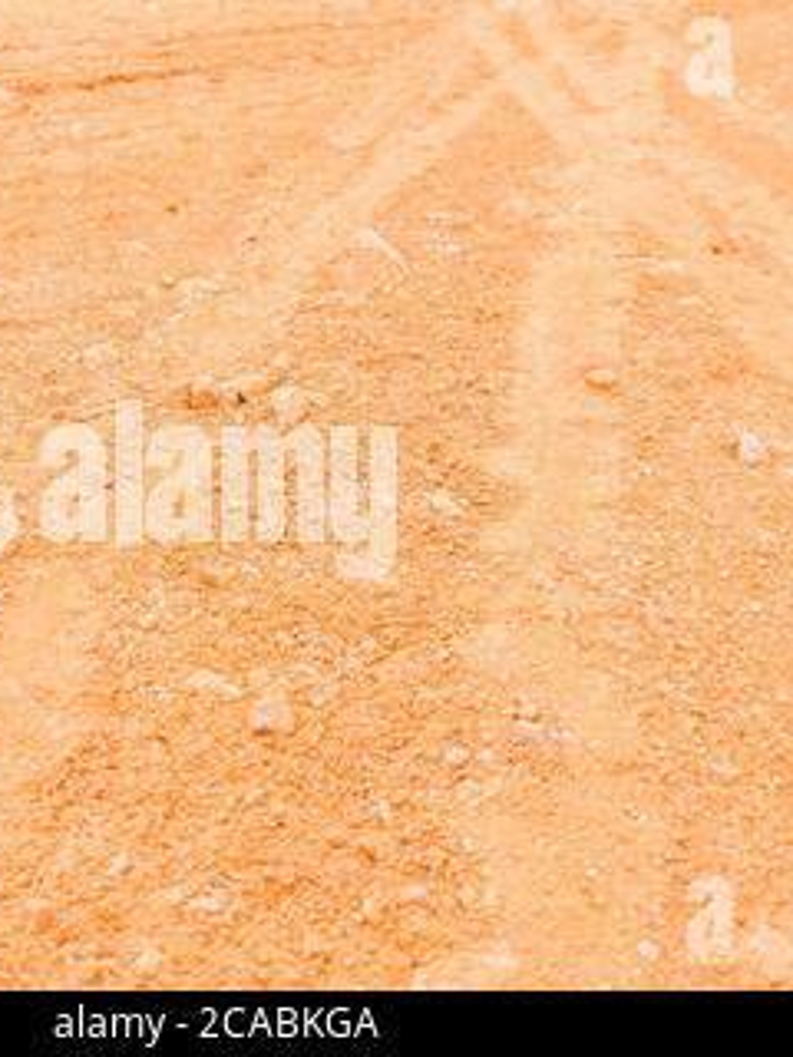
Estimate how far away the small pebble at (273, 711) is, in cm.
324.8
